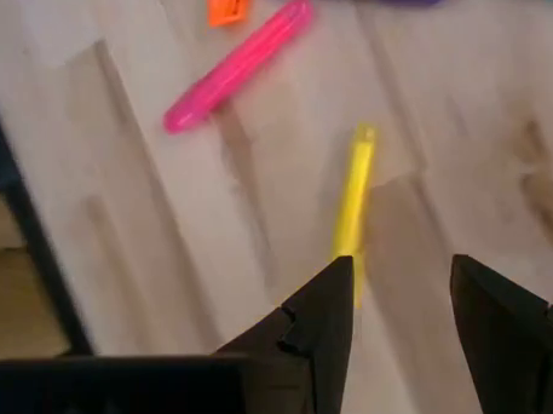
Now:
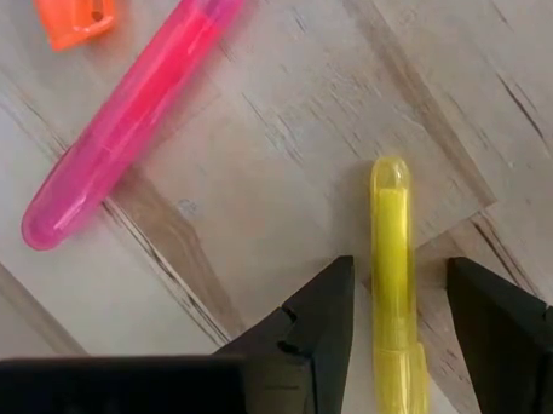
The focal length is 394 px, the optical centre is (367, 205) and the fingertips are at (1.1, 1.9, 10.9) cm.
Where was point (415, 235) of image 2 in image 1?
[373, 177]
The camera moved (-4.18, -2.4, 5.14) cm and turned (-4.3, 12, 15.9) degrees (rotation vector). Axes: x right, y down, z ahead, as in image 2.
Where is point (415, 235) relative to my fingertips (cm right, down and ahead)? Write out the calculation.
In image 1: (373, 177)
Lens distortion: small
Corrected for the turn = (373, 177) rotated by (4.3, -12, -15.9) degrees = (278, 157)
Shift in x = 278 − 415 = -137 px
Pixels from centre = 278 − 367 = -89 px
Depth = (focal length × move right − pixels from centre × move ahead) ÷ shift = (394 × (-4.18) − (-89) × 5.14) ÷ (-137) = (-1646.92 − (-457.46)) ÷ (-137) = -1189.46 ÷ (-137) = 8.7 cm
Right of the camera = (x − centre x) × depth ÷ focal length = (415 − 367) × 8.7 ÷ 394 = 1.1 cm
Down from the camera = (y − centre y) × depth ÷ focal length = (235 − 205) × 8.7 ÷ 394 = 0.7 cm
From the fingertips = (right, down, depth) − fingertips = (1.1, 0.7, 8.7) − (1.1, 1.9, 10.9) = (0.0, -1.2, -2.2) cm
Would the fingertips close on that exact spot? no
